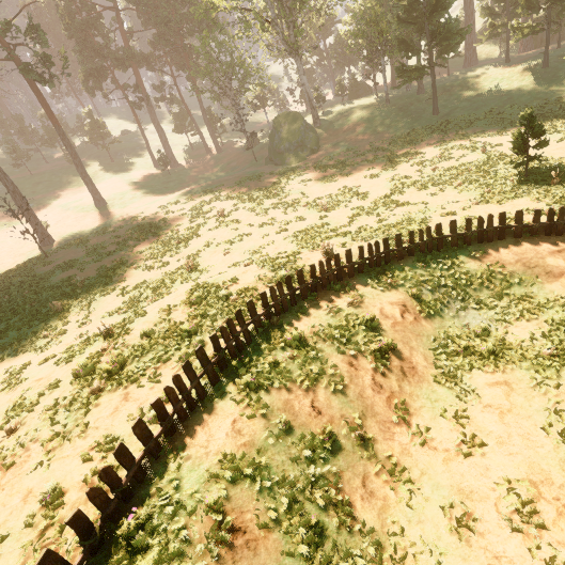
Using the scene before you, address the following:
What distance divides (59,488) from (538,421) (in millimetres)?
11747

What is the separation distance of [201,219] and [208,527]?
2530cm

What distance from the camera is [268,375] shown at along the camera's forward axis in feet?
33.2

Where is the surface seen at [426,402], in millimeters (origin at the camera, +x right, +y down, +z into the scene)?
(4417, 3654, 10106)

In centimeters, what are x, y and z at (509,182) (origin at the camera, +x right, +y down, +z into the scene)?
(1301, -572, 1882)

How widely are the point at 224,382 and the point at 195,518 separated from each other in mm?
3820

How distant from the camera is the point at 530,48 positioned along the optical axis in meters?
42.6

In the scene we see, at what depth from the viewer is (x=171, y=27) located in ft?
162

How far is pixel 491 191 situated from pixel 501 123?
15.5 metres

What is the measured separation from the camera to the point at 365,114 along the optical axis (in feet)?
133

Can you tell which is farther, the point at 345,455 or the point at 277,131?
the point at 277,131

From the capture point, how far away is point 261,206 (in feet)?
92.7

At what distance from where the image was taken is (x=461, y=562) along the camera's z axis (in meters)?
6.82

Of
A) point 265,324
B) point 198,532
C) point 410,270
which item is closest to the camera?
point 198,532

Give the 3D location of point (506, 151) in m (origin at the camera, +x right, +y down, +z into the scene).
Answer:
(15.64, -9.13, 23.00)

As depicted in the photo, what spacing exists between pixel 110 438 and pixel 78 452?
824 mm

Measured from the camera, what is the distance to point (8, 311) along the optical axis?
23.2 metres

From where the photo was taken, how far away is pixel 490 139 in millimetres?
26089

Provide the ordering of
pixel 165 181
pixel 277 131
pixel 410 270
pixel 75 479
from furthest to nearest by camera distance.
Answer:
pixel 165 181 > pixel 277 131 > pixel 410 270 > pixel 75 479

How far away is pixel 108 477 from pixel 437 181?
76.8 feet

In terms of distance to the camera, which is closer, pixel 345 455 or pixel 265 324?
pixel 345 455

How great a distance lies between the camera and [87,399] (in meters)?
10.5
